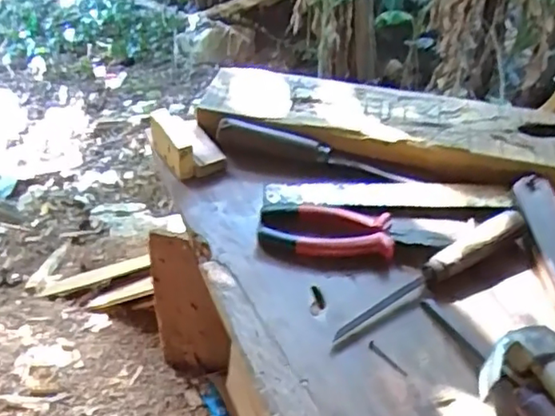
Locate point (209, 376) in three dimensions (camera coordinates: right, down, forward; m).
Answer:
(-0.159, 0.392, 1.410)

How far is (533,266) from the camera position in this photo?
0.62m

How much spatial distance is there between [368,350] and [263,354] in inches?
3.56

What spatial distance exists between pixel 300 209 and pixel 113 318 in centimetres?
113.1

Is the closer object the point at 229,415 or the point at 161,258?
the point at 161,258

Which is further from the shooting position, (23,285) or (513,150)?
(23,285)

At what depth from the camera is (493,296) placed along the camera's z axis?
1.902 feet

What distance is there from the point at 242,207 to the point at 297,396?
0.23 meters

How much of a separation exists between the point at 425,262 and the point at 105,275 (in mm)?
1433

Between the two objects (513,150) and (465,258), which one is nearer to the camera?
(465,258)

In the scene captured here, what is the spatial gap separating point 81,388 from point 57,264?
112.8 cm

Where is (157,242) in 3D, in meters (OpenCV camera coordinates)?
(-0.219, 0.064, 1.104)

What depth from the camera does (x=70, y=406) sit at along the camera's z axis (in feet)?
4.35

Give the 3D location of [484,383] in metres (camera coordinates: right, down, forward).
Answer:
(0.160, 0.137, 0.484)

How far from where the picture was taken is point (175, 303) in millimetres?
1219

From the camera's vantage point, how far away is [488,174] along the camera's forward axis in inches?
26.65

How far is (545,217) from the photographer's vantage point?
2.118 feet

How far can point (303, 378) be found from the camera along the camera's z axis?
19.96 inches

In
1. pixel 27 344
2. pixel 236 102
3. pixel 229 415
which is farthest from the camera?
pixel 27 344

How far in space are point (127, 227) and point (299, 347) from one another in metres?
2.30

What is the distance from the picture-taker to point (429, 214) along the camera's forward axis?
65.4 cm

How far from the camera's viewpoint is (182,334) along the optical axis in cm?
131.1

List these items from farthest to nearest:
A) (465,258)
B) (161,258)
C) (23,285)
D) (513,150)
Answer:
(23,285), (161,258), (513,150), (465,258)
